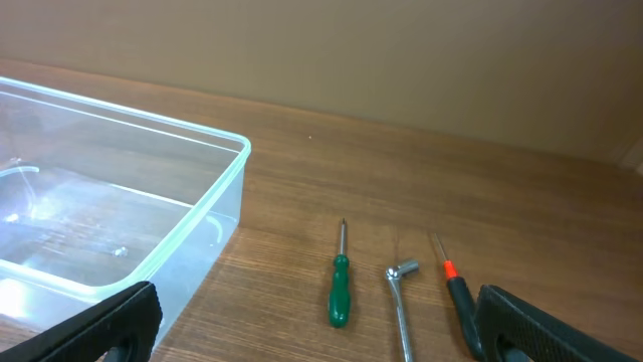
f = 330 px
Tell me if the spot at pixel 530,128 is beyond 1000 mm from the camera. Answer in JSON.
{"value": false}
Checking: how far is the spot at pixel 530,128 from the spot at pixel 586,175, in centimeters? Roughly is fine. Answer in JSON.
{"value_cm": 12}
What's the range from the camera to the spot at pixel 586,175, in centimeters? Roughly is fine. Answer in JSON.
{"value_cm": 57}
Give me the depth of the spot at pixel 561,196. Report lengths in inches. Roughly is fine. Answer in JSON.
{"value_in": 20}
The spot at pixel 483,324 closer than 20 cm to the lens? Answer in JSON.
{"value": true}
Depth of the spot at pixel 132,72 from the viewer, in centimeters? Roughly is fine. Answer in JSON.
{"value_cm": 63}
